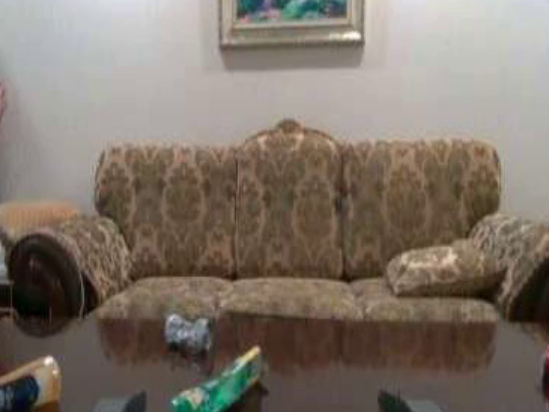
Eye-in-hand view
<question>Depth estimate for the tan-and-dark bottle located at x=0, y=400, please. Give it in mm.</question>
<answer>About 816 millimeters.</answer>
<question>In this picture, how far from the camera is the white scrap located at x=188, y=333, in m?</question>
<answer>It's about 1.232 meters away.</answer>
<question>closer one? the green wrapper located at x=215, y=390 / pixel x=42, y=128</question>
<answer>That would be the green wrapper located at x=215, y=390.</answer>
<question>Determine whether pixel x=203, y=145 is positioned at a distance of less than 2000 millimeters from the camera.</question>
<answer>no</answer>
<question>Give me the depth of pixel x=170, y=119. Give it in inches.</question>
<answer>111.6 inches from the camera.</answer>
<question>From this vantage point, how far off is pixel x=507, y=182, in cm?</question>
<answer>279.3 centimeters.</answer>
